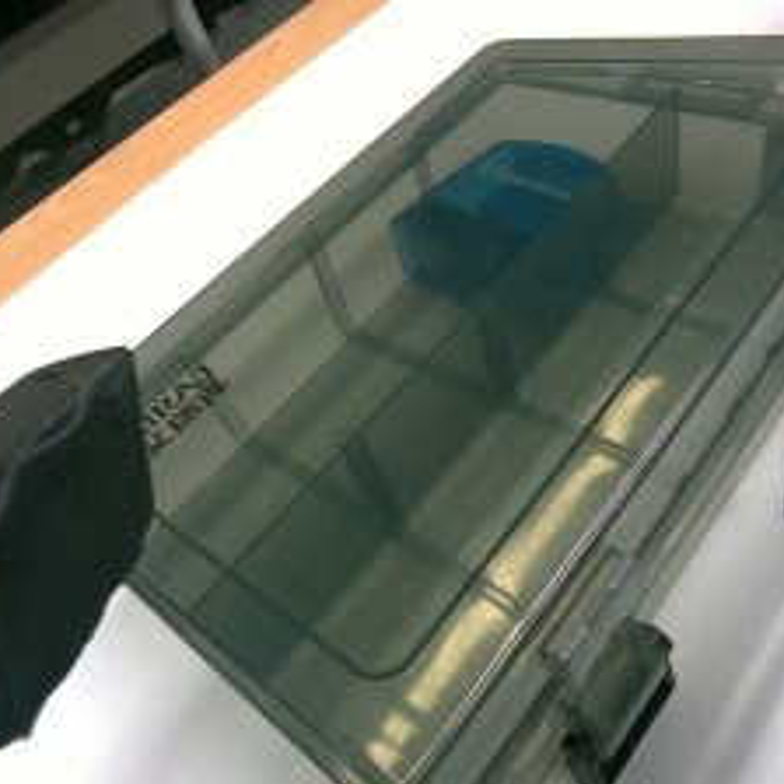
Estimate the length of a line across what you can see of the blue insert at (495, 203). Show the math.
Physical size: about 6.2 cm
Edge pixels: (413, 276), (557, 148)
Size in the image = sqrt((557 - 413)^2 + (276 - 148)^2) = 193 px
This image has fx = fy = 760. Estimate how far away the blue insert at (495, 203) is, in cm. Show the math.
Depth = focal length * physical size / size in the image = 760 * 6.2 / 193 = 24.4 cm
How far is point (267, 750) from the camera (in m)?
0.168
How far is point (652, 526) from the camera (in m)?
0.130
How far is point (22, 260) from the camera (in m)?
0.373
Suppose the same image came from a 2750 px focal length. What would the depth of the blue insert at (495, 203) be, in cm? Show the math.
Depth = focal length * physical size / size in the image = 2750 * 6.2 / 193 = 88.3 cm
